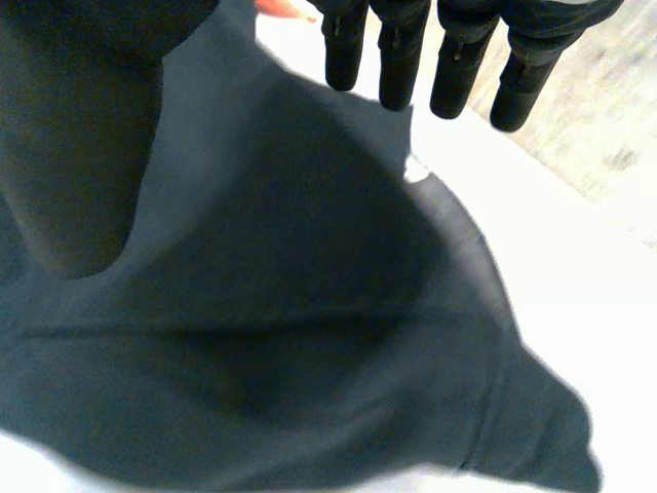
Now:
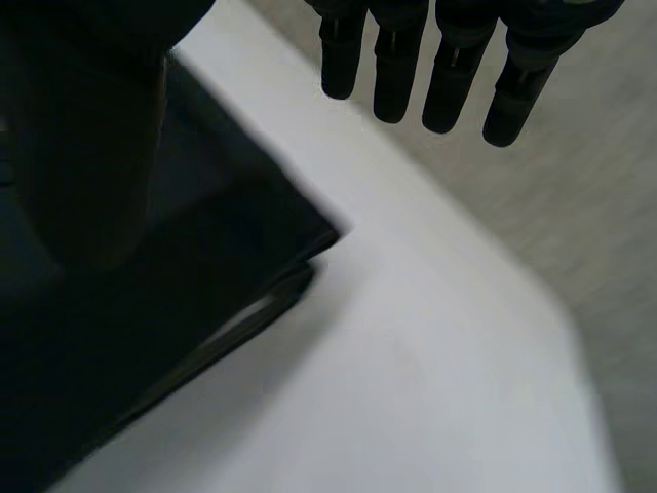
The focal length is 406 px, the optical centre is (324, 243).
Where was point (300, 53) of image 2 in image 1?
[505, 136]
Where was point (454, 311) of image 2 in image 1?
out of view
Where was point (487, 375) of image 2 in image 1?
out of view
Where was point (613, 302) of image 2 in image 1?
out of view
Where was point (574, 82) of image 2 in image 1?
out of view
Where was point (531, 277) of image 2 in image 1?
out of view
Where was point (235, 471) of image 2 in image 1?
out of view
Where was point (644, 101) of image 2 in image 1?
out of view
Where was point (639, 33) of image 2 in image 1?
out of view
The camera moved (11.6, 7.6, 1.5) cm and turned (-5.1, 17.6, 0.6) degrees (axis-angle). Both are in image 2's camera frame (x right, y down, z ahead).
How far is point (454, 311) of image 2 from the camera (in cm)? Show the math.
Same point in image 1: out of view, so can't triangulate
Estimated depth: about 38.3 cm
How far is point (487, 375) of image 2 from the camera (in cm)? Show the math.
Same point in image 1: out of view, so can't triangulate
Estimated depth: about 34.5 cm
